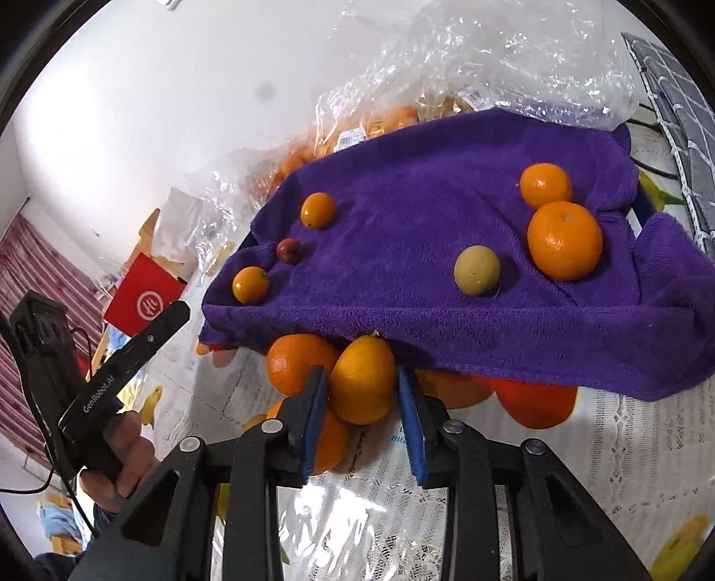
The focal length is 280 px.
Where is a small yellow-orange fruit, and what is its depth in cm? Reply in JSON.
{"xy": [362, 379], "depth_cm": 11.0}
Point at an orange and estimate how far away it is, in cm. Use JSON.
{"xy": [298, 363], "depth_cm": 12.9}
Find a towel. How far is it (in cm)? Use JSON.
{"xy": [446, 200], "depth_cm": 18.5}
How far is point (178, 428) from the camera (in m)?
0.208
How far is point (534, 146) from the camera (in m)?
0.162
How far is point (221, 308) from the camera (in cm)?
20.2
